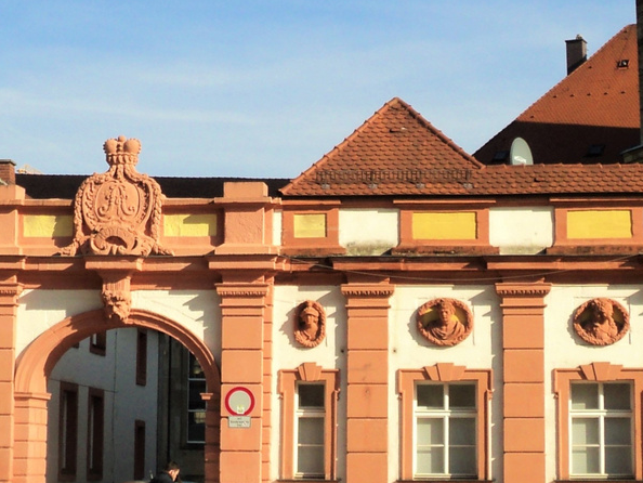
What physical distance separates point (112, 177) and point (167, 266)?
6.30ft

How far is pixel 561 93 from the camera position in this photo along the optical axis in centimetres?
5827

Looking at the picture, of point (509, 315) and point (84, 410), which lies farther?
point (84, 410)

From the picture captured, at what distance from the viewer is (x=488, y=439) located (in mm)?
27779

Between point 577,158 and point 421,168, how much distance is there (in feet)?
83.9

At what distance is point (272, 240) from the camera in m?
28.6

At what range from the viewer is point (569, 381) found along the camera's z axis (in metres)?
27.9

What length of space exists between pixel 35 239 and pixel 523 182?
8.81 m

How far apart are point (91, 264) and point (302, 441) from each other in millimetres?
4825

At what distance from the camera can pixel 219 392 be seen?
1104 inches

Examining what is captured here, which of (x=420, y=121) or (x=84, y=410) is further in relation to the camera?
(x=84, y=410)

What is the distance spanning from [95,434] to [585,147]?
2274 cm

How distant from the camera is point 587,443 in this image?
2786cm

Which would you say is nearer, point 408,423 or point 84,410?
point 408,423

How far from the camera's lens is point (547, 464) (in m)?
27.6

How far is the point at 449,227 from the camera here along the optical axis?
28416mm

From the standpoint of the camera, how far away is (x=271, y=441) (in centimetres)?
2805

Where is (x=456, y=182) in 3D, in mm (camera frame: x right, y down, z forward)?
(2394, -1054, 28730)

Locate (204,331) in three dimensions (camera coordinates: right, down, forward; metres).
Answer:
(-2.08, 1.59, 28.40)

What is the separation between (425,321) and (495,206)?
2366 millimetres

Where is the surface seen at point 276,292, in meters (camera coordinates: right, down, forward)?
(-0.80, 0.90, 28.44)
